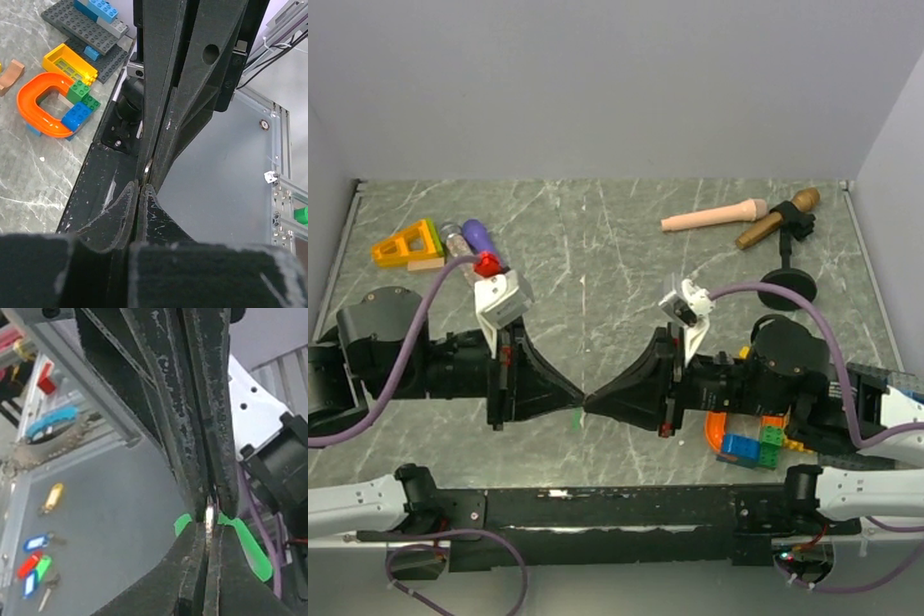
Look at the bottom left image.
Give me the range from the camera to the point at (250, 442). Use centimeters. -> approx. 48.6 centimeters
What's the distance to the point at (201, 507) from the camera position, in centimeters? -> approx. 14.5 centimeters
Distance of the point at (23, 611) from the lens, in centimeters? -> approx. 75.4 centimeters
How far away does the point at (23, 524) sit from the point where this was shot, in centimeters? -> approx. 88.6 centimeters
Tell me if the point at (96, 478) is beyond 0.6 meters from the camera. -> yes
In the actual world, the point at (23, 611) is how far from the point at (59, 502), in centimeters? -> approx. 18.1 centimeters
